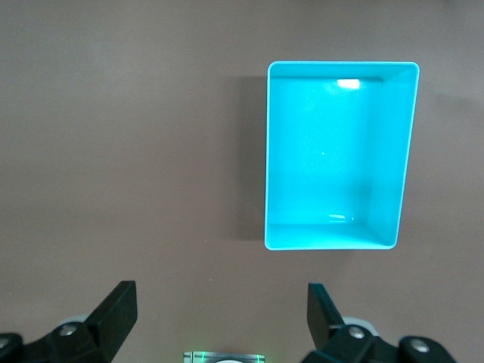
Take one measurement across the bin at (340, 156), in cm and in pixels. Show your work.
Actual size ≈ 25.3 cm
Opposite edges: (266, 154), (408, 157)
Size in the image = √((408 - 266)² + (157 - 154)²) = 142 px
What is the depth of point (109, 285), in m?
0.658
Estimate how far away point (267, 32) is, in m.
0.540
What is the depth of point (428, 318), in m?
0.684
